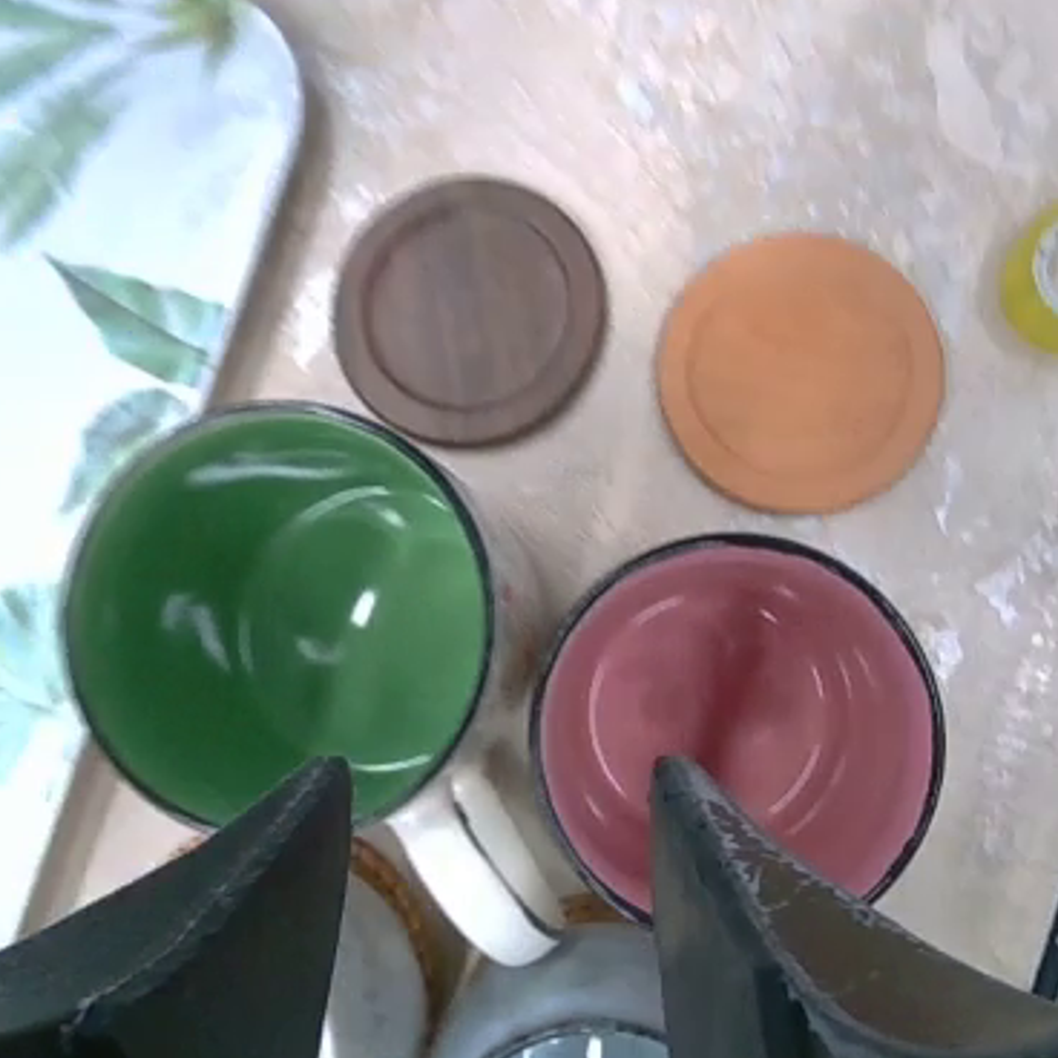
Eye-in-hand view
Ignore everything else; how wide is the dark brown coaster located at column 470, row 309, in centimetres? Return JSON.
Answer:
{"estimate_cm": 9.0}
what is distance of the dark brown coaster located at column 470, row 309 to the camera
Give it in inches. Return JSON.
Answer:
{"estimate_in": 14.4}
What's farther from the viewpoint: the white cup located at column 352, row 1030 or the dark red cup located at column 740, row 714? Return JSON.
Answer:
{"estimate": "dark red cup"}
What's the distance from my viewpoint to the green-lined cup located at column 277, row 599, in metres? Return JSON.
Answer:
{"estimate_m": 0.354}
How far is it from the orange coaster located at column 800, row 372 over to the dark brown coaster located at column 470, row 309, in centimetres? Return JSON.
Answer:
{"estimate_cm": 10.9}
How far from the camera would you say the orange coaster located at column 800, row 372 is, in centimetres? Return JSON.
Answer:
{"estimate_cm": 35.8}
